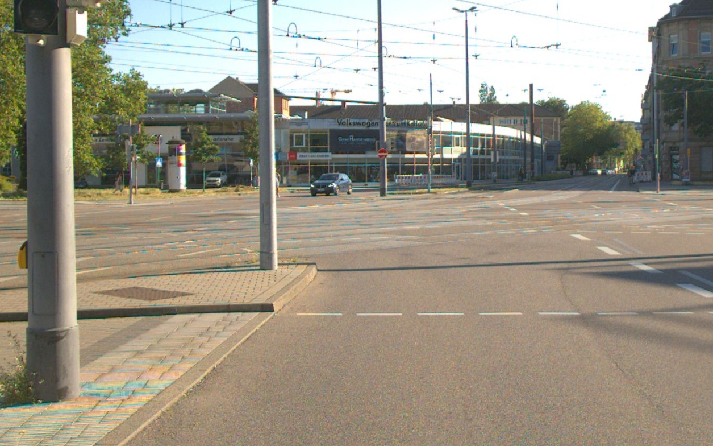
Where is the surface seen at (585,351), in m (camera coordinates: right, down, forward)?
(2.06, 1.10, 8.17)

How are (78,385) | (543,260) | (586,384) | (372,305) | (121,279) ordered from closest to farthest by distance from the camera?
(78,385) < (586,384) < (372,305) < (121,279) < (543,260)

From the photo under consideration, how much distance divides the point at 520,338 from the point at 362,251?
935 cm

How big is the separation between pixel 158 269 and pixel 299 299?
4.50 metres

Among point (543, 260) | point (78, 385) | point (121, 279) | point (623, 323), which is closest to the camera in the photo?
point (78, 385)

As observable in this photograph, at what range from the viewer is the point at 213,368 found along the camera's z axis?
24.3ft

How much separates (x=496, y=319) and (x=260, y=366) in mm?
3337

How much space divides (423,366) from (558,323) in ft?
8.90

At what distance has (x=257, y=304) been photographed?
33.8 feet

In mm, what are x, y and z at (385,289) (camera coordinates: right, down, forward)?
(396, 858, 12533)

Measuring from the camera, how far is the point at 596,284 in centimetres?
1320

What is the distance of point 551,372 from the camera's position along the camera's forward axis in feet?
23.7

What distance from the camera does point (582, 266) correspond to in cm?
1563

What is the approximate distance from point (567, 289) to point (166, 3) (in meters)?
13.0

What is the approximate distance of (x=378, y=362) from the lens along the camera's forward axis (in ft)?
25.3

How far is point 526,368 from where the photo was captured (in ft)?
24.3

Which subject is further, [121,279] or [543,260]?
[543,260]

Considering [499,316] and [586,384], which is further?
[499,316]

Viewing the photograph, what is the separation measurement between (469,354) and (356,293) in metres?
4.28

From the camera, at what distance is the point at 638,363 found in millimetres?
7627

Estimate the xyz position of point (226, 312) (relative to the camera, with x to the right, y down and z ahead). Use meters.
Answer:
(-1.42, 0.92, 10.28)

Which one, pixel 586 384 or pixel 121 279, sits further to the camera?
pixel 121 279

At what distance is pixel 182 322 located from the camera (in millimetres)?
9685
